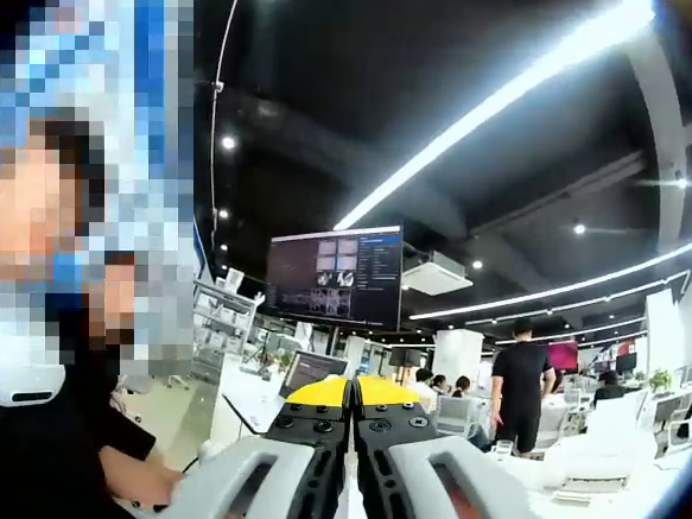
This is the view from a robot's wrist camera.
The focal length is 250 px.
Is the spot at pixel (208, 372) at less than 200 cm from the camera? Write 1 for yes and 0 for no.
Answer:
0
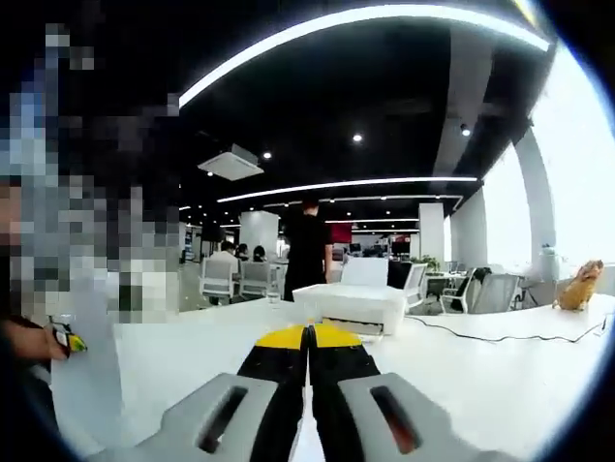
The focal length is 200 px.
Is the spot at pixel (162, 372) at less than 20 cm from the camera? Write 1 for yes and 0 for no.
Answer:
0
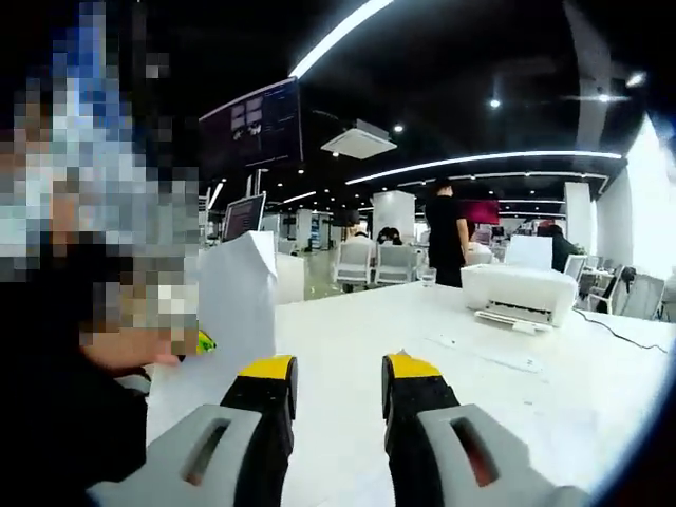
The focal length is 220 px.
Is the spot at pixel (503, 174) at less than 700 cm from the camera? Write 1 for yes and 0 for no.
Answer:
1
